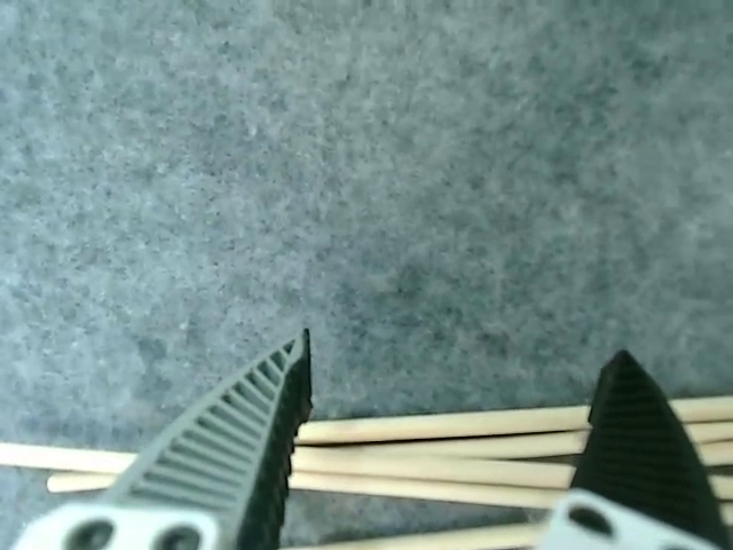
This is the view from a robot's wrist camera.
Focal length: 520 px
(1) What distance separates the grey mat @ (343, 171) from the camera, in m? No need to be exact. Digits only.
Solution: 0.13
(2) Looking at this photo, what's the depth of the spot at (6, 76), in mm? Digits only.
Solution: 132
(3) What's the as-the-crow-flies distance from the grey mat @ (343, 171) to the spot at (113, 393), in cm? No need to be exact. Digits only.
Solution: 9
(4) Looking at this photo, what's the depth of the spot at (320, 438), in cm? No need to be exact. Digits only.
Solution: 14
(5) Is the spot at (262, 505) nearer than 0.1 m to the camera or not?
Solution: yes
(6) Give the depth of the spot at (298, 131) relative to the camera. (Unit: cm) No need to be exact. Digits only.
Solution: 13
